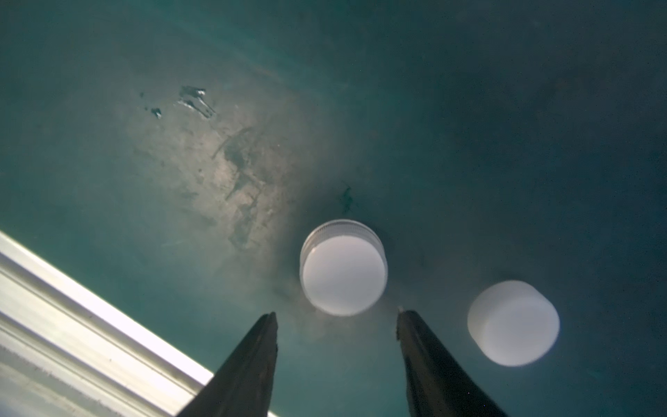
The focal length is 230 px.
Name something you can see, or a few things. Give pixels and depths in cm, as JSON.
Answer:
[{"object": "ribbed round white plastic cap", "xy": [343, 269], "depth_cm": 10.0}, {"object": "dark green table mat", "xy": [144, 173], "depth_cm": 10.2}]

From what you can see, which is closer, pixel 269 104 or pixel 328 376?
pixel 269 104

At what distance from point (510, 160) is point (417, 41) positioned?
64 millimetres

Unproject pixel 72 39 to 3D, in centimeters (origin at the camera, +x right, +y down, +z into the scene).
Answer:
(-10.1, -5.6, 9.0)

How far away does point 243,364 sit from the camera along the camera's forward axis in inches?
2.63

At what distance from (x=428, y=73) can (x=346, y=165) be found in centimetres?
4.8

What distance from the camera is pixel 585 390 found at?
14.0 centimetres

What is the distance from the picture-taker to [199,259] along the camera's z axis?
0.368 feet

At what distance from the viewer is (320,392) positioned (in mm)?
134

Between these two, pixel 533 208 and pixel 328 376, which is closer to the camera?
pixel 533 208

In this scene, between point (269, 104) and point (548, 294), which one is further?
point (548, 294)

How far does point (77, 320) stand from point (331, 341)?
5.09 inches

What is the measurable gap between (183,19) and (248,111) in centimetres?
3.8

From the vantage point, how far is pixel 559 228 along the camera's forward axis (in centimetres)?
11.4

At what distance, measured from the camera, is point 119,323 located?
119mm

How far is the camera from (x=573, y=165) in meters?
0.107

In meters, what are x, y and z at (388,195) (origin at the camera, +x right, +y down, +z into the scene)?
(0.025, 0.000, 0.107)

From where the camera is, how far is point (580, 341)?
0.131 metres
